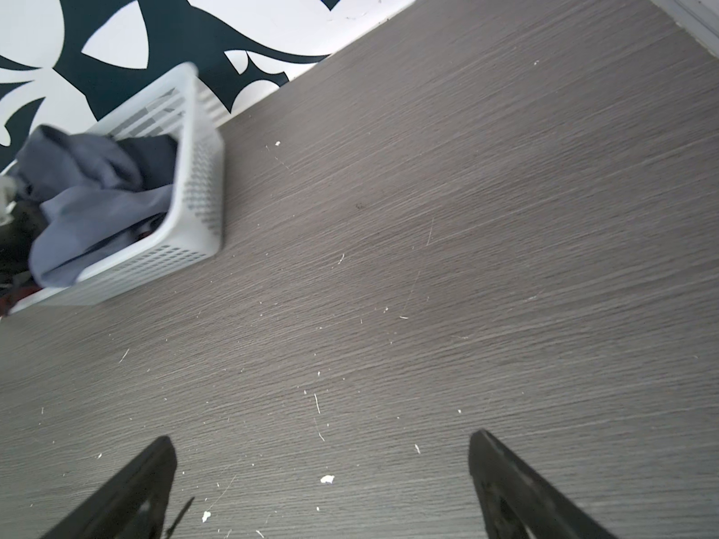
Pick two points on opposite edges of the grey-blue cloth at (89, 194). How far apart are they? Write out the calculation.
True size: about 17.3 cm
Edges: (83, 269), (94, 135)
Size in the image = sqrt((94 - 83)^2 + (269 - 135)^2) = 134 px
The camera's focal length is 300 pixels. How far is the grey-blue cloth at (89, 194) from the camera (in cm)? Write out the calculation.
Depth = focal length * true size / size in the image = 300 * 17.3 / 134 = 38.7 cm
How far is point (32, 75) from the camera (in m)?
0.446
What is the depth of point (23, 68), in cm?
43.6
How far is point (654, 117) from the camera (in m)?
0.238
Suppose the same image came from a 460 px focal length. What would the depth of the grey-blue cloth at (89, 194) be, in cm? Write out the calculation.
Depth = focal length * true size / size in the image = 460 * 17.3 / 134 = 59.4 cm
